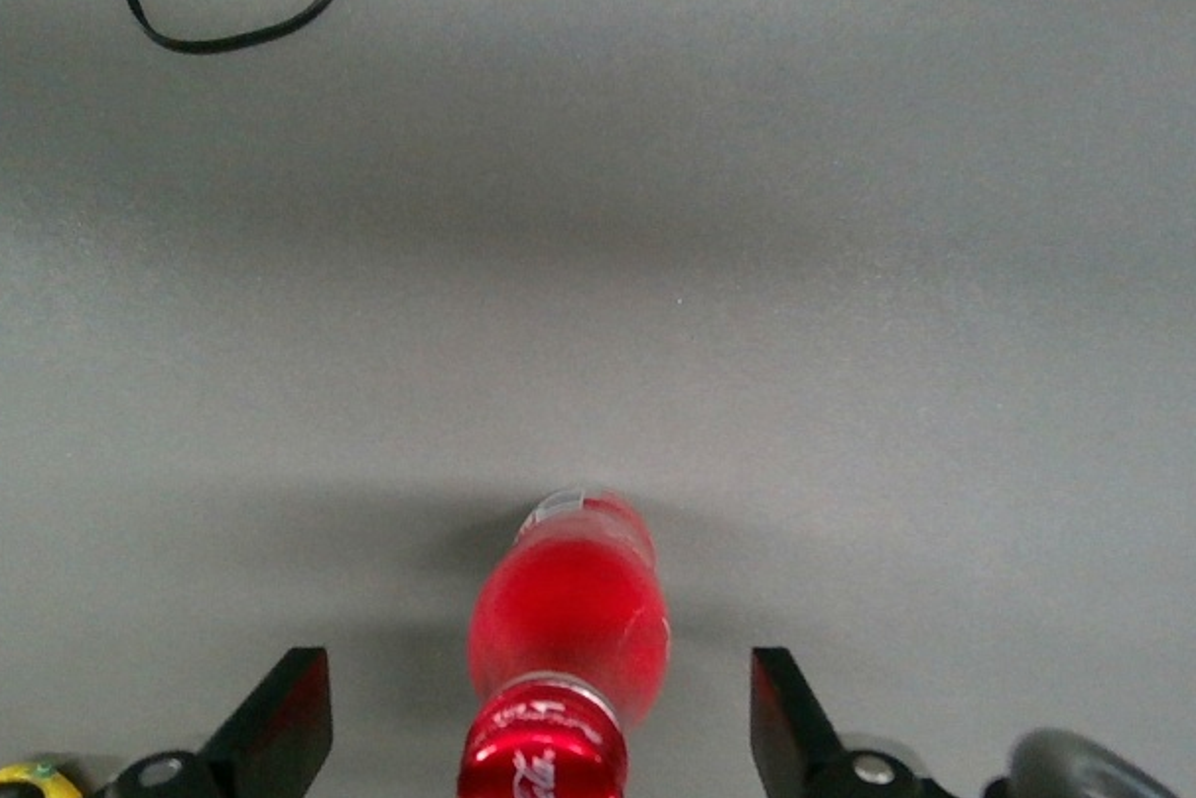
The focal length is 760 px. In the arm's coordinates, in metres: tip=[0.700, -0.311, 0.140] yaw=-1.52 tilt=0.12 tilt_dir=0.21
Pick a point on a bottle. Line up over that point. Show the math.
Bottle: at (572, 629)
Where the gripper would land: (530, 665)
Offset right in the picture ~ 0.008 m
Offset up in the picture ~ 0.008 m
Picture right, in the arm's axes = (cos(yaw), sin(yaw)) = (cos(-1.52), sin(-1.52)) = (0.051, -0.999)
Picture up, in the arm's axes = (-sin(yaw), cos(yaw)) = (0.999, 0.051)
Move = offset right * picture right + offset up * picture up = 0.008 * (0.051, -0.999) + 0.008 * (0.999, 0.051) = (0.008, -0.008) m
Target = tip + move = (0.700, -0.311) + (0.008, -0.008) = (0.708, -0.319) m
Length of the move = sqrt(0.008**2 + (-0.008)**2) = 0.011 m
Lined up before moving (within 0.02 m)? 0.011 < 0.02, so yes
